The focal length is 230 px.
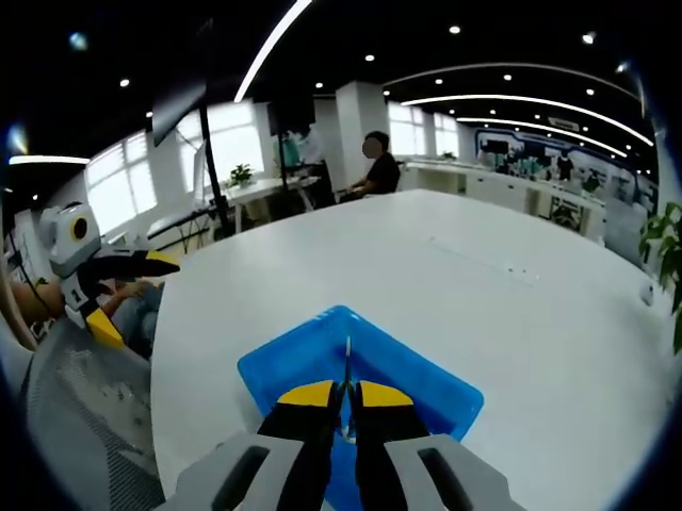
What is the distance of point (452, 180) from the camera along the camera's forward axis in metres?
3.21

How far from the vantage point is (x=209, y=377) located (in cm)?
21.4

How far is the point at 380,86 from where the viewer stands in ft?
10.29

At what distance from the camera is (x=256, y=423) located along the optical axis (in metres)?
0.17

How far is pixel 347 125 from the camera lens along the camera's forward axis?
11.513 ft

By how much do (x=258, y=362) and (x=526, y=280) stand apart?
440 millimetres

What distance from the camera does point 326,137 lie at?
4038mm

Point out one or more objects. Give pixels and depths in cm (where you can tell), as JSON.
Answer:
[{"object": "blue container", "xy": [427, 389], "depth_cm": 15.8}, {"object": "tweezers", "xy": [347, 362]}]

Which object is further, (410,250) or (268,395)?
(410,250)

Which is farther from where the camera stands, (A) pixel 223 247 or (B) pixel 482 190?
(B) pixel 482 190

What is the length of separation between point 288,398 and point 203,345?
10.14 inches

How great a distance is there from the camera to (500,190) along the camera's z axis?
74.99 inches

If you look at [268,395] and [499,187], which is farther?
[499,187]

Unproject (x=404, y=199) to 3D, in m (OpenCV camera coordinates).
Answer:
(0.253, -0.307, 0.883)

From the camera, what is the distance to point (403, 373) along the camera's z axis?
0.18 m

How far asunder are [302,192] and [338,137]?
9.213 ft

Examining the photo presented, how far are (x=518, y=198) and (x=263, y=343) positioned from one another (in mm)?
2593

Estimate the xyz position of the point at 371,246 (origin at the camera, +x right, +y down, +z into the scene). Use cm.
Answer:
(6.0, -5.8, 48.9)
